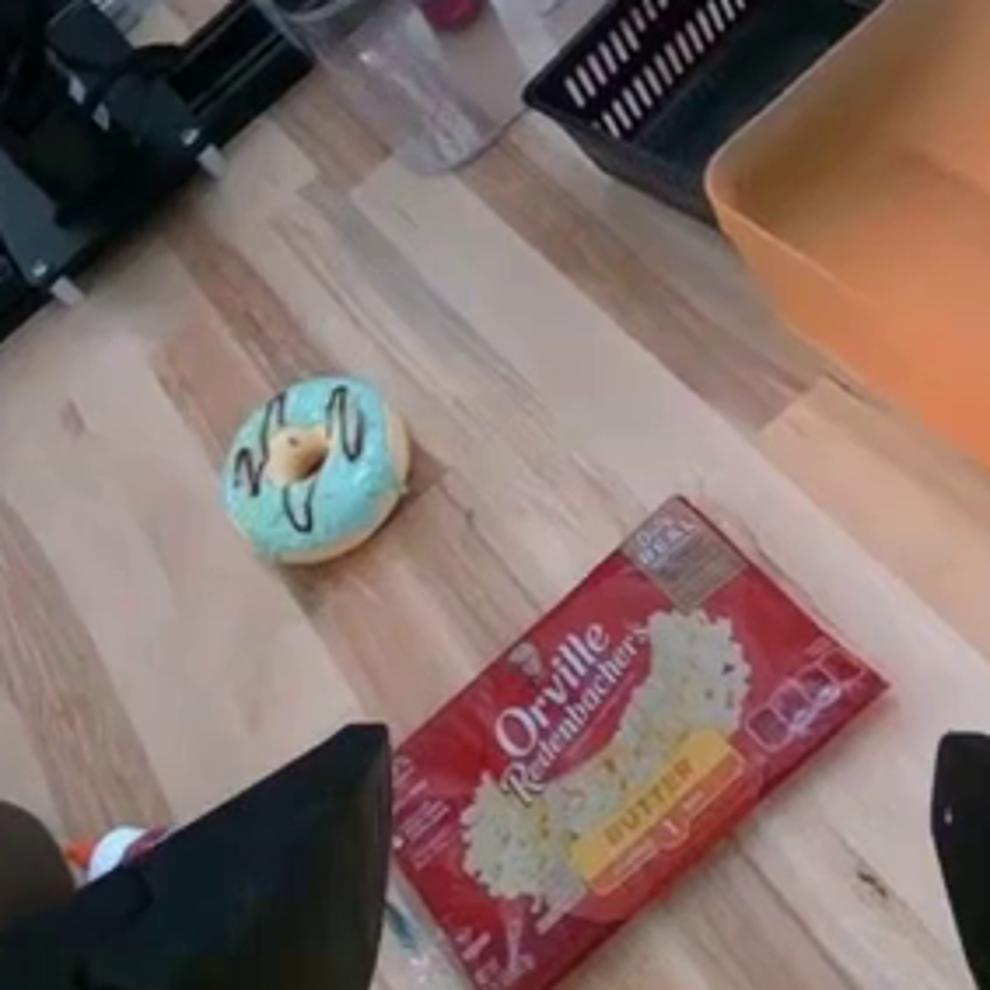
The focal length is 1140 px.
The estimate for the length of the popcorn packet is 15.8 cm.
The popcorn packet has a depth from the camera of 37.1 cm.
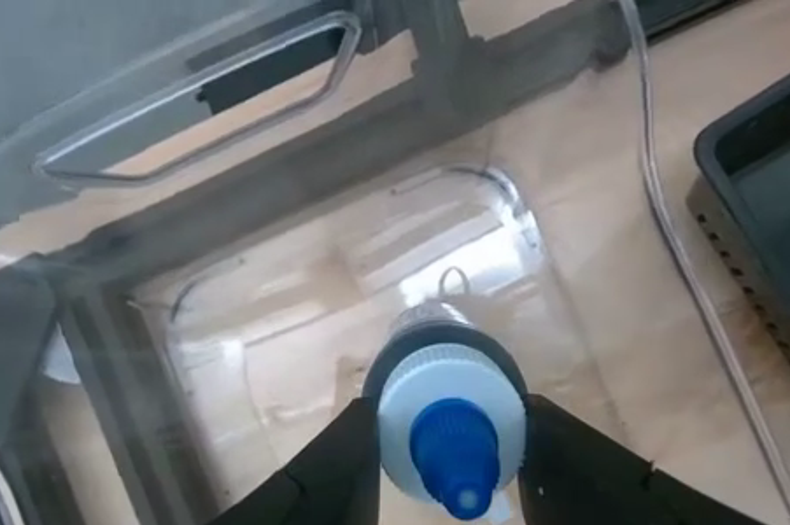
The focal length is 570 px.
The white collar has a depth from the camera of 9.5 cm.
